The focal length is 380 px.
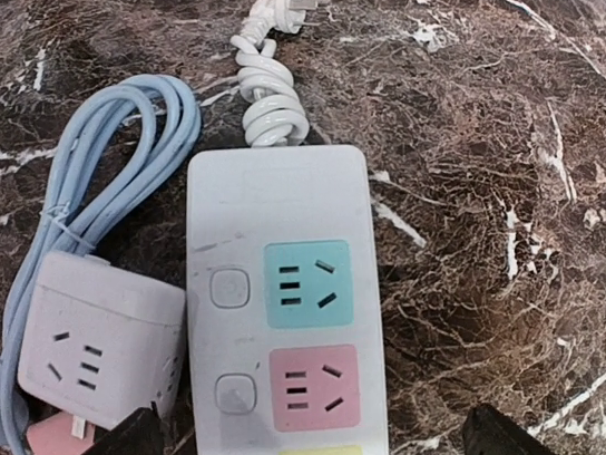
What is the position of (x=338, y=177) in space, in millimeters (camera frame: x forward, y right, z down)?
(162, 15, -21)

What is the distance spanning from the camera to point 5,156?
190 millimetres

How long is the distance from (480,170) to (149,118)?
17.8 cm

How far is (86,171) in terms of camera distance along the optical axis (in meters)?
0.167

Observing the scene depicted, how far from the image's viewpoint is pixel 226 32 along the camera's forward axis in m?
0.215

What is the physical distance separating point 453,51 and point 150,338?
0.776 feet

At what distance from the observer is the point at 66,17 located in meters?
0.219

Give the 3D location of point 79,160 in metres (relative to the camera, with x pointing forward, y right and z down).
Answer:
(0.156, -0.104, -0.032)

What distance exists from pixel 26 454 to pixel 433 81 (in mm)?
307

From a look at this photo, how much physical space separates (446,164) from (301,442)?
15.7 cm

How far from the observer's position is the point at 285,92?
17.3 centimetres

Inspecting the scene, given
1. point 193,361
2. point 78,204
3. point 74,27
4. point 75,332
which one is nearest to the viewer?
point 75,332

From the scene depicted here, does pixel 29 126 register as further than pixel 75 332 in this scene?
Yes

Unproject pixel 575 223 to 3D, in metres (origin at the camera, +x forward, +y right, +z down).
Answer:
(0.194, 0.167, -0.003)

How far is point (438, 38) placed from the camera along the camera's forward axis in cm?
22.2

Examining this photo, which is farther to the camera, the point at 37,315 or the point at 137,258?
the point at 137,258

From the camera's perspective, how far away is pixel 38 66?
0.680 ft

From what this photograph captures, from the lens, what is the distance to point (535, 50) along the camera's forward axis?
0.227m

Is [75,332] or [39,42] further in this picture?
[39,42]

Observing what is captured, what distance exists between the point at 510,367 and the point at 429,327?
0.054 m

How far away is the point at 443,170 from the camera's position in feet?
0.649

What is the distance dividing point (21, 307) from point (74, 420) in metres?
0.057

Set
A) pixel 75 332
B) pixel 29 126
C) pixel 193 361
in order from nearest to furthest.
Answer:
1. pixel 75 332
2. pixel 193 361
3. pixel 29 126
